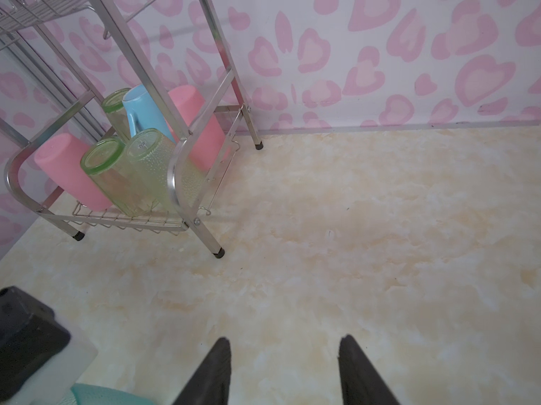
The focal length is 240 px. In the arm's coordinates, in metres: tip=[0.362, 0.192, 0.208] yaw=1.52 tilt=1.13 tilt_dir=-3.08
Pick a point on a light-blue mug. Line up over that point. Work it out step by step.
Light-blue mug: pixel (145, 117)
Where the gripper would land: (325, 386)
Error right in the image ≈ -0.234 m
Error up in the image ≈ 0.334 m
Image right, in the arm's axes = (cos(yaw), sin(yaw)) = (cos(1.52), sin(1.52)) = (0.051, 0.999)
Image up, in the arm's axes = (-sin(yaw), cos(yaw)) = (-0.999, 0.051)
Move = error right * image right + error up * image up = -0.234 * (0.051, 0.999) + 0.334 * (-0.999, 0.051) = (-0.346, -0.217) m
Goal = tip + move = (0.362, 0.192) + (-0.346, -0.217) = (0.016, -0.025) m
Length of the move = sqrt((-0.346)^2 + (-0.217)^2) = 0.408 m
Lined up already (within 0.02 m)? 0.408 >= 0.02, so no
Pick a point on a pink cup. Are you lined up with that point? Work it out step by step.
Pink cup: pixel (61, 152)
Where the gripper would land: (325, 386)
Error right in the image ≈ -0.328 m
Error up in the image ≈ 0.260 m
Image right, in the arm's axes = (cos(yaw), sin(yaw)) = (cos(1.52), sin(1.52)) = (0.051, 0.999)
Image up, in the arm's axes = (-sin(yaw), cos(yaw)) = (-0.999, 0.051)
Move = error right * image right + error up * image up = -0.328 * (0.051, 0.999) + 0.260 * (-0.999, 0.051) = (-0.276, -0.314) m
Goal = tip + move = (0.362, 0.192) + (-0.276, -0.314) = (0.086, -0.122) m
Length of the move = sqrt((-0.276)^2 + (-0.314)^2) = 0.418 m
Lined up (within 0.02 m)? 0.418 >= 0.02, so no
